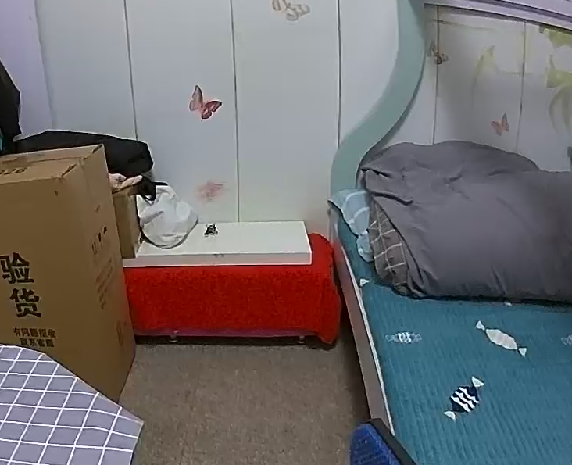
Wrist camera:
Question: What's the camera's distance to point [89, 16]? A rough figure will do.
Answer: 1.6 metres

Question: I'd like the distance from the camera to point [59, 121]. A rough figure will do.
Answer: 1.8 metres

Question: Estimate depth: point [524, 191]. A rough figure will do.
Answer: 1.4 metres

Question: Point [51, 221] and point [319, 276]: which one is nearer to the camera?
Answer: Point [51, 221]

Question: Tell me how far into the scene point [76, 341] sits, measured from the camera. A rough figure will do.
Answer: 1.4 metres

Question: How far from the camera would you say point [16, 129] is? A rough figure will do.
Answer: 1.5 metres

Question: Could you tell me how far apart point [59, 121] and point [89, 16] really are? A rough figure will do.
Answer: 0.5 metres

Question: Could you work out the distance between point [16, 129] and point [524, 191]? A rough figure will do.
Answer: 1.7 metres

